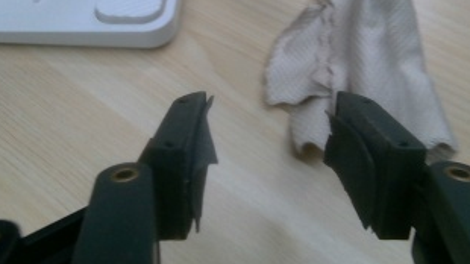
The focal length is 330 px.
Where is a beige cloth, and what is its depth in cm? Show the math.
Pixel: (349, 46)
Endpoints: (266, 83), (420, 41)
Span in the image = sqrt((420 - 266)**2 + (83 - 41)**2) = 160 px
Real span ~ 9.7 cm
Depth = focal length * real span / span in the image = 330 * 9.7 / 160 = 20.0 cm
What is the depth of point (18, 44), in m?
0.194
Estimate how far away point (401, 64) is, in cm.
19.1
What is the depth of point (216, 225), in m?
0.147
